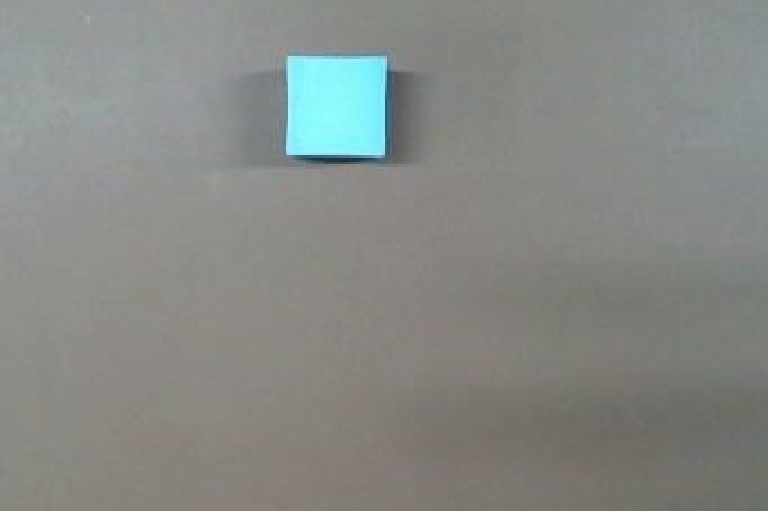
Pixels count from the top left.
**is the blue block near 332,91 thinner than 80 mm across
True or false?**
True

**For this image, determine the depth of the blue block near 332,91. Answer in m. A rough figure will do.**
0.53 m

